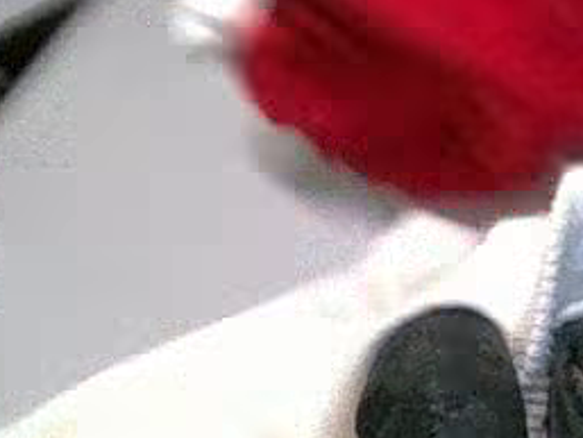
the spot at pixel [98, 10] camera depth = 84.6 centimetres
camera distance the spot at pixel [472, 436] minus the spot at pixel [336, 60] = -29.7 centimetres
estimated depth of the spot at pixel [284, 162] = 45.5 centimetres
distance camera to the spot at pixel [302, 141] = 45.8 centimetres
